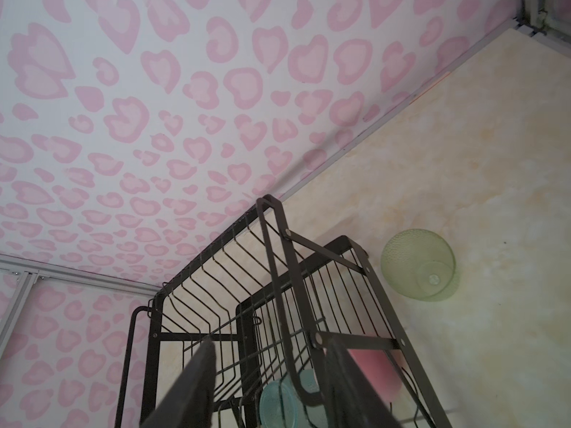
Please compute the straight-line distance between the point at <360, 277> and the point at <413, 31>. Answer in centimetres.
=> Approximately 39.9 cm.
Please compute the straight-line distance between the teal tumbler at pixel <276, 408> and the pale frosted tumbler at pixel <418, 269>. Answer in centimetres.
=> Approximately 23.4 cm.
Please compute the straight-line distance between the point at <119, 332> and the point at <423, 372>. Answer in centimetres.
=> Approximately 90.1 cm.
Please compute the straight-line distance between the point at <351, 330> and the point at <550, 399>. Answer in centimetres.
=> Approximately 21.6 cm.
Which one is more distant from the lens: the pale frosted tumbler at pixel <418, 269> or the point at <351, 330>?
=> The point at <351, 330>.
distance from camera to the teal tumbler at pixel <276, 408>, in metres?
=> Approximately 0.298 m.
